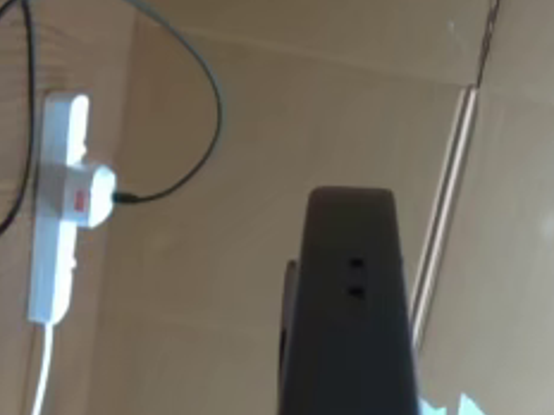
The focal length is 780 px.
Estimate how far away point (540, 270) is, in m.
1.071
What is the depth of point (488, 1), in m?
0.989
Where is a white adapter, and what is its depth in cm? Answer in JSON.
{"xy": [75, 194], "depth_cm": 65.9}
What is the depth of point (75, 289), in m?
0.902
